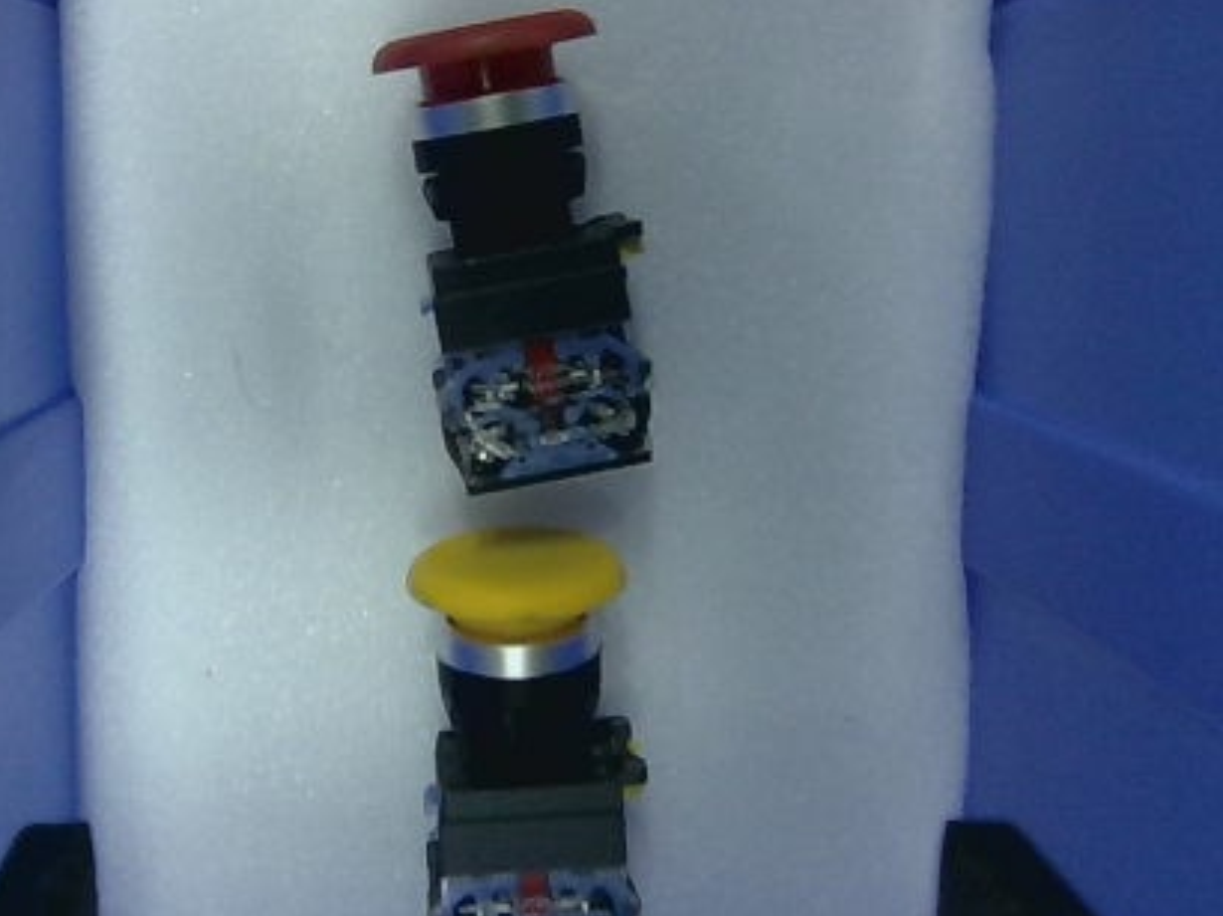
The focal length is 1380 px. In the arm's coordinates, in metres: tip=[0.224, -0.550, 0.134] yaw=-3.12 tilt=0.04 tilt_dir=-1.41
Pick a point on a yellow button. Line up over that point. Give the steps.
Yellow button: at (511, 586)
Going straight down, the gripper lands at: (501, 657)
Offset right in the picture ≈ 0.002 m
Offset up in the picture ≈ 0.013 m
Picture right, in the arm's axes = (cos(yaw), sin(yaw)) = (cos(-3.12), sin(-3.12)) = (-1.000, -0.022)
Picture up, in the arm's axes = (-sin(yaw), cos(yaw)) = (0.022, -1.000)
Move = offset right × picture right + offset up × picture up = 0.002 × (-1.000, -0.022) + 0.013 × (0.022, -1.000) = (-0.002, -0.013) m
Goal = tip + move = (0.224, -0.550) + (-0.002, -0.013) = (0.222, -0.563) m
Distance to move = √((-0.002)² + (-0.013)²) = 0.013 m
Lined up before moving (within 0.02 m)? 0.013 < 0.02, so yes
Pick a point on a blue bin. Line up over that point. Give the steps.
Blue bin: at (1167, 469)
Going straight down, the gripper lands at: (501, 657)
Offset right in the picture ≈ 0.094 m
Offset up in the picture ≈ 0.036 m
Picture right, in the arm's axes = (cos(yaw), sin(yaw)) = (cos(-3.12), sin(-3.12)) = (-1.000, -0.022)
Picture up, in the arm's axes = (-sin(yaw), cos(yaw)) = (0.022, -1.000)
Move = offset right × picture right + offset up × picture up = 0.094 × (-1.000, -0.022) + 0.036 × (0.022, -1.000) = (-0.093, -0.038) m
Goal = tip + move = (0.224, -0.550) + (-0.093, -0.038) = (0.131, -0.588) m
Distance to move = √((-0.093)² + (-0.038)²) = 0.100 m
Lined up before moving (within 0.02 m)? 0.100 ≥ 0.02, so no
